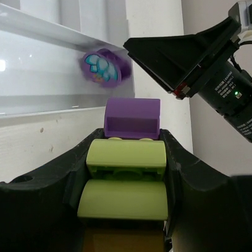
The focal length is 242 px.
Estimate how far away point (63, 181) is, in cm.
7.2
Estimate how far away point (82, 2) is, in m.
0.342
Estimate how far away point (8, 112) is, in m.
0.241
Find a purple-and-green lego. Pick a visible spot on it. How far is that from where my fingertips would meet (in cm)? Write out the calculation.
Where the fingertips would meet: at (135, 134), depth ≈ 14.9 cm
Purple-and-green lego: at (131, 118), depth ≈ 14.3 cm
Ahead = object depth − fingertip depth = 14.3 − 14.9 = -0.6 cm
Right of the fingertips ≈ -0.2 cm
Down from the fingertips ≈ -1.0 cm
Distance = √(ahead² + right² + down²) = √((-0.6)² + (-0.2)² + (-1.0)²) = 1.2 cm
